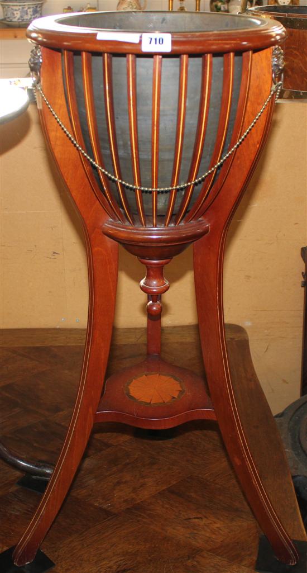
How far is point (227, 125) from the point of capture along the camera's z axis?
933mm

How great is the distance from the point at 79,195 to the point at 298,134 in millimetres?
1020

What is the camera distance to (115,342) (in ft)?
6.27

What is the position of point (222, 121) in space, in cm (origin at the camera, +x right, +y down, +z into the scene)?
(10, -24, 93)

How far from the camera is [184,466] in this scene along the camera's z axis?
1.41 metres

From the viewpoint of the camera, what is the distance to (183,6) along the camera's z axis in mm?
3766

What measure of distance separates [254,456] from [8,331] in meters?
0.91

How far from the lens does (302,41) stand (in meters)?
1.37

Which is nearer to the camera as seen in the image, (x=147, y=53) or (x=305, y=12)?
(x=147, y=53)

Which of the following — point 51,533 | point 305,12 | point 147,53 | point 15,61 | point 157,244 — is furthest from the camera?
point 15,61

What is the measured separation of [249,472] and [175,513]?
0.22 m

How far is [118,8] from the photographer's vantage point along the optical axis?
3.32m

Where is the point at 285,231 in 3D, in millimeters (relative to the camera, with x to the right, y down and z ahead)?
(408, -169, 1959)

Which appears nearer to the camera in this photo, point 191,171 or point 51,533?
point 191,171

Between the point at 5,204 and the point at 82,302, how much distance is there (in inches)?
15.2

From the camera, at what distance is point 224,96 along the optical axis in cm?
91

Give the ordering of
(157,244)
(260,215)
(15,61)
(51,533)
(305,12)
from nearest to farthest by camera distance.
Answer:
(157,244) → (51,533) → (305,12) → (260,215) → (15,61)

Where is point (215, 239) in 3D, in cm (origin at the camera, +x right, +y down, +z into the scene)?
(10, -8, 107)

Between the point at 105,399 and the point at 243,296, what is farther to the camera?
the point at 243,296

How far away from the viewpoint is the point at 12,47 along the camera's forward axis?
3904 millimetres

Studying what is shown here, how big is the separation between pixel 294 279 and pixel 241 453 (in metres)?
0.99

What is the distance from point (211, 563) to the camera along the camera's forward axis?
115 cm

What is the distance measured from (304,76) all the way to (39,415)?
102 cm
